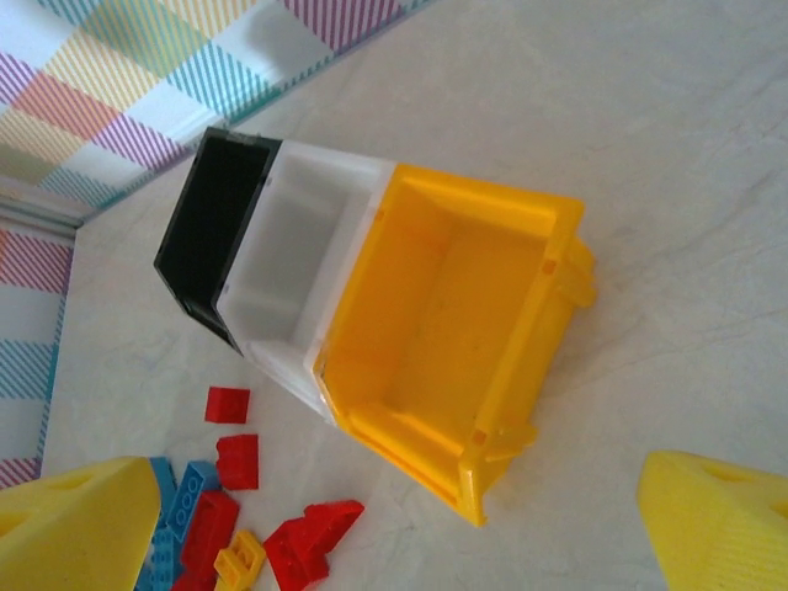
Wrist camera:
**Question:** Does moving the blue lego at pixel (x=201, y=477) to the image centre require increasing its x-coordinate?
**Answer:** yes

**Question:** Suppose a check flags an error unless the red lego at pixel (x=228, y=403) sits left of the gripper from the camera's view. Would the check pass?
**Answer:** yes

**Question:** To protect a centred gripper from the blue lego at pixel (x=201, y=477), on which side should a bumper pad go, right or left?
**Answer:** left

